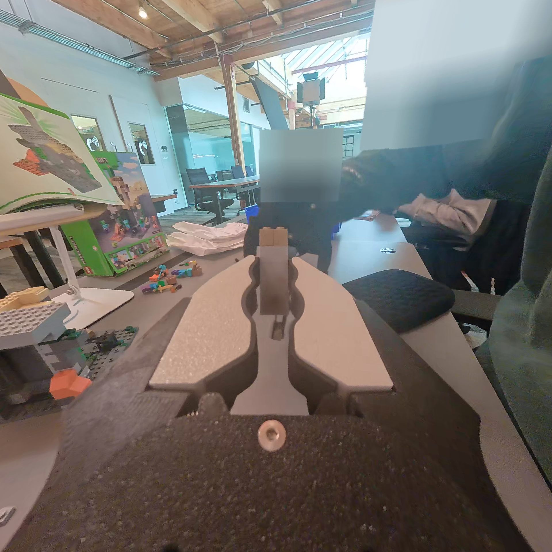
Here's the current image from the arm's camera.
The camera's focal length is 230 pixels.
hey which is further back, the green set box at pixel (119, 221) or the half-built grey model at pixel (38, 343)
Answer: the green set box
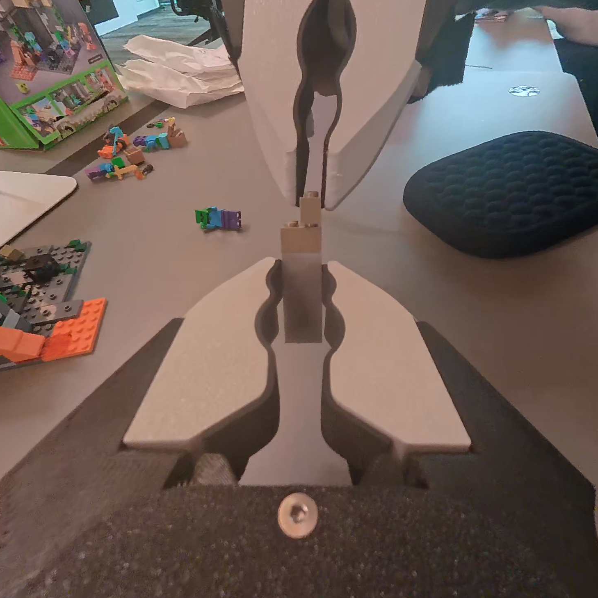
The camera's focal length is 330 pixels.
hey which is further back, the tabletop at pixel (464, 320) or the smaller tan brick at pixel (310, 208)
Answer: the tabletop
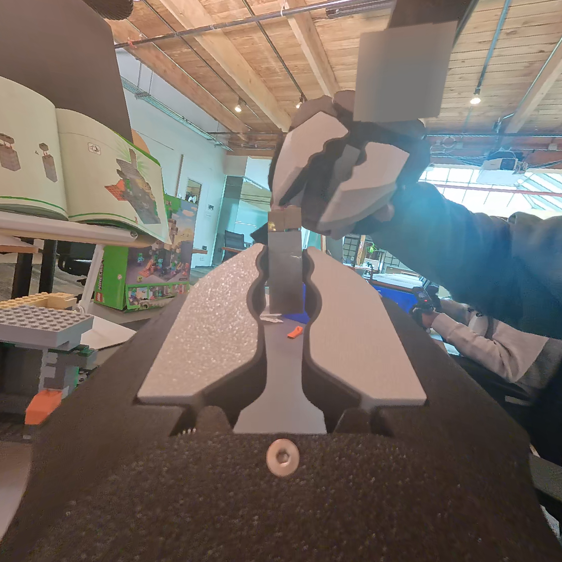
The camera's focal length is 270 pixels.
hey which is further back, the tall grey brick column at pixel (284, 274) or the open instruction book at pixel (59, 171)
Answer: the open instruction book
